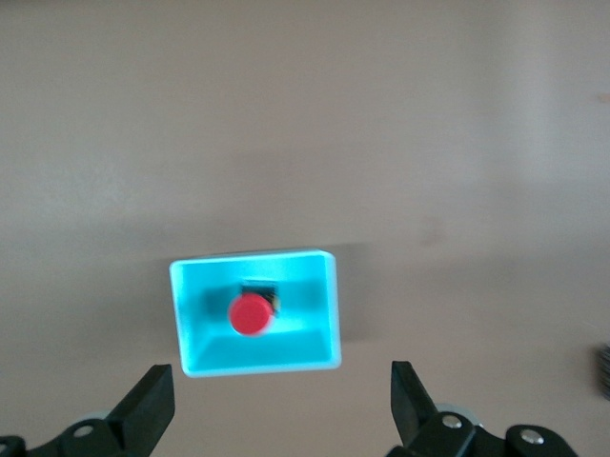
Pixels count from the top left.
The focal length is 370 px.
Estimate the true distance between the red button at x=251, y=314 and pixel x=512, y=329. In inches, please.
They're about 11.3 inches apart.
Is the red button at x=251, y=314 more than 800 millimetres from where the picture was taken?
no
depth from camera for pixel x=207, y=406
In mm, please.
I'd estimate 412 millimetres.
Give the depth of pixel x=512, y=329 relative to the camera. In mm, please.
Around 403 millimetres.
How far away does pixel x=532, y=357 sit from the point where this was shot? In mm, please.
Maybe 407 millimetres.
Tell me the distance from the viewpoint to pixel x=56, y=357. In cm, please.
It's roughly 40.4 centimetres from the lens.
